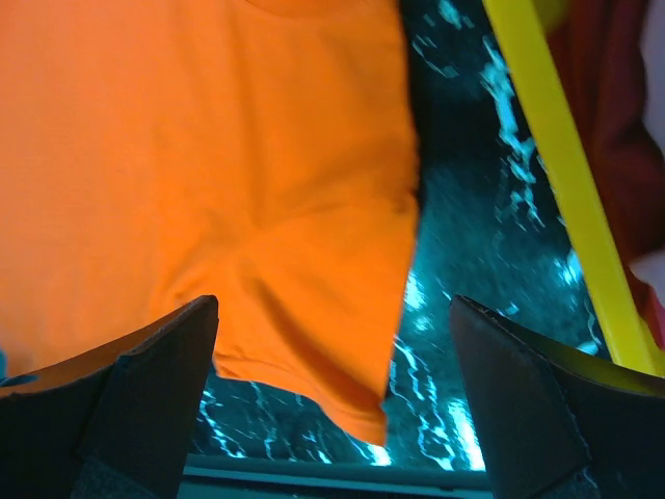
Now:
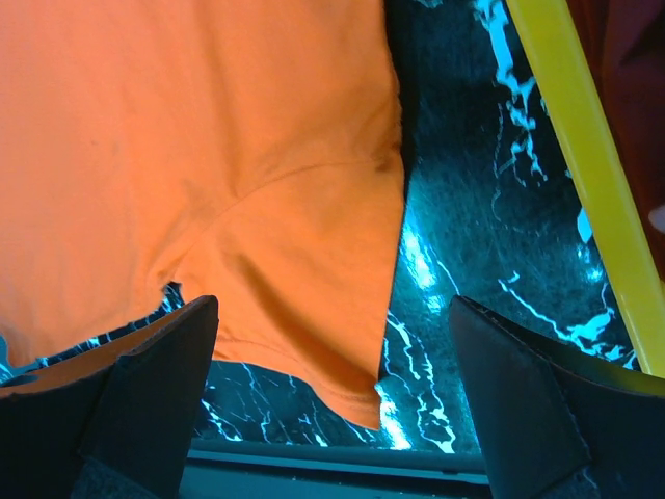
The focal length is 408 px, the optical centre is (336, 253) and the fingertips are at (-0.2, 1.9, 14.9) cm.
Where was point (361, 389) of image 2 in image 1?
[367, 408]
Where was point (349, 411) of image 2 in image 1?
[355, 428]
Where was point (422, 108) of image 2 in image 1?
[435, 160]
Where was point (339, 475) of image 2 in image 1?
[339, 492]
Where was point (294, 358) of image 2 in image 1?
[304, 377]
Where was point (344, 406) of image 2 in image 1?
[350, 424]
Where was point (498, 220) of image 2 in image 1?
[499, 258]
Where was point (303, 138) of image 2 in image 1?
[327, 180]
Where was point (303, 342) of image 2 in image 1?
[314, 363]
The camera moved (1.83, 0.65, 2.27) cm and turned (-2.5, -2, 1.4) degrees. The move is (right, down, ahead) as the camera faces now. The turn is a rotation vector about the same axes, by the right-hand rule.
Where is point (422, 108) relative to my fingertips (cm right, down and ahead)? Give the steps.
In image 1: (435, 160)
Lens distortion: small
Without the rotation = (435, 160) rotated by (2.5, 2, -1.4) degrees = (449, 137)
Shift in y = 137 - 108 = 29 px
Pixels from centre = 137 - 253 = -116 px
Depth = (focal length * move down - pixels from centre * move ahead) / shift = (408 * 0.65 - (-116) * 2.27) / 29 = (265.2 - (-263.32)) / 29 = 528.52 / 29 = 18.2 cm
Right of the camera = (x - centre x) * depth / focal length = (422 - 336) * 18.2 / 408 = 3.8 cm
Down from the camera = (y - centre y) * depth / focal length = (108 - 253) * 18.2 / 408 = -6.5 cm
From the fingertips = (right, down, depth) - fingertips = (3.8, -6.5, 18.2) - (-0.2, 1.9, 14.9) = (4.0, -8.4, 3.3) cm
Is that point where the fingertips would close? no
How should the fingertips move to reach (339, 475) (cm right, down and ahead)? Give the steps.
In image 1: (339, 492)
Lens distortion: small
Without the rotation = (339, 492) rotated by (2.5, 2, -1.4) degrees = (359, 469)
Shift in x = 359 - 339 = 20 px
Pixels from centre = 359 - 336 = 23 px
Depth = (focal length * move right - pixels from centre * move ahead) / shift = (408 * 1.83 - 23 * 2.27) / 20 = (746.64 - 52.21) / 20 = 694.43 / 20 = 34.7 cm
Right of the camera: about 0.2 cm
Down from the camera: about 19.0 cm
From the fingertips = (right, down, depth) - fingertips = (0.2, 19.0, 34.7) - (-0.2, 1.9, 14.9) = (0.4, 17.1, 19.8) cm
Is that point where the fingertips would close? no
